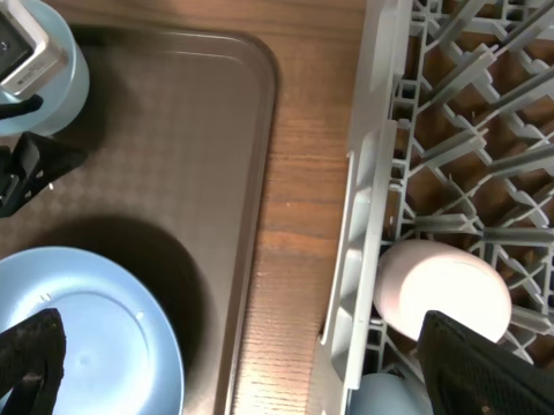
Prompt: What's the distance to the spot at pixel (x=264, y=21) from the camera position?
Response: 33.8 cm

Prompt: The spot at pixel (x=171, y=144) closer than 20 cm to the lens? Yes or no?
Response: no

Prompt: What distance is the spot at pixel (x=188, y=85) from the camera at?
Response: 33.3 cm

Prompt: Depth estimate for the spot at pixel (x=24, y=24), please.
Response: 19.5 cm

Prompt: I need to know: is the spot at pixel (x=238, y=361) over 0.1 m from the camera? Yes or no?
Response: yes

